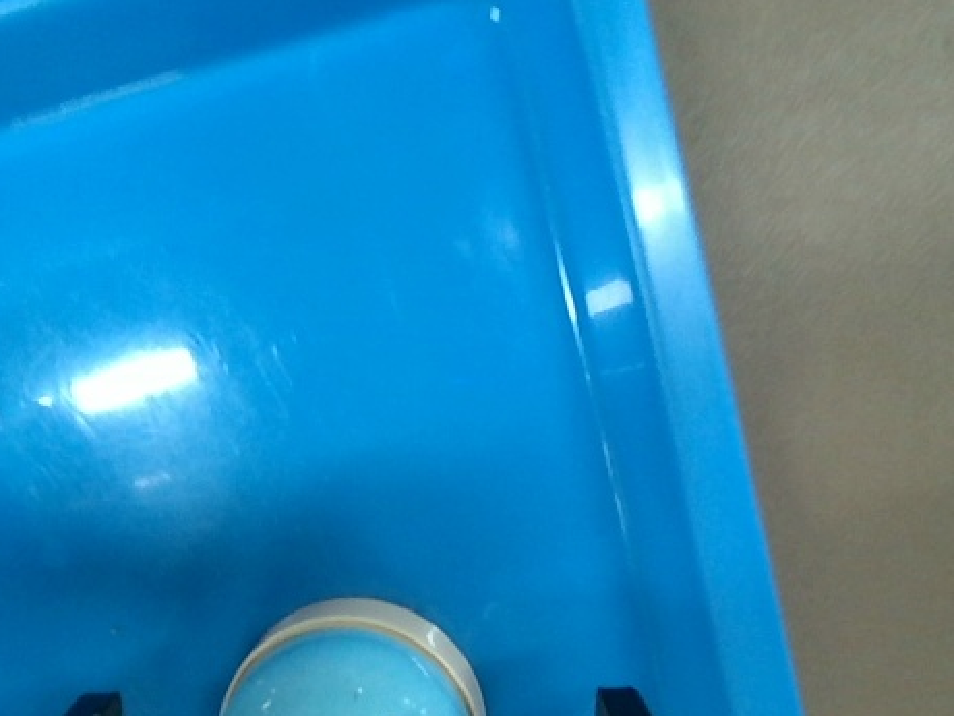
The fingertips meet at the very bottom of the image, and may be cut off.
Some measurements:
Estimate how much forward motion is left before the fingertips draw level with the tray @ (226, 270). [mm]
Looks like 44 millimetres.
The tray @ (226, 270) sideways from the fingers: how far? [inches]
1.4 inches to the left, roughly.
